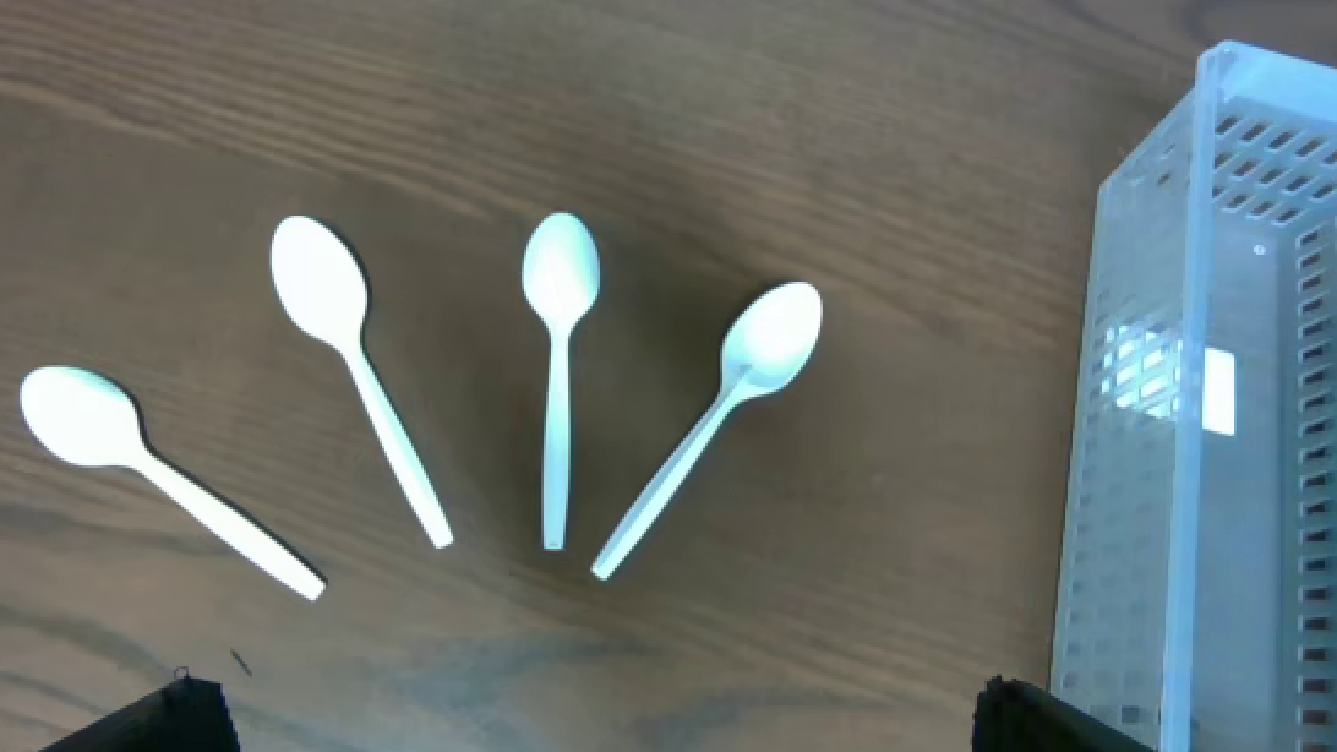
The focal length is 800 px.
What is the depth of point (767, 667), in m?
0.342
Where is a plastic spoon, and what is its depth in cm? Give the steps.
Position in the image: (319, 280)
Opposite edges: (287, 218), (449, 542)
Apparent size = sqrt((449 - 287)^2 + (542 - 218)^2) = 362 px
Physical size ≈ 16.9 cm
Depth = focal length * physical size / apparent size = 800 * 16.9 / 362 = 37.3 cm
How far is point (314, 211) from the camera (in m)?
0.388
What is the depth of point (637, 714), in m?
0.333
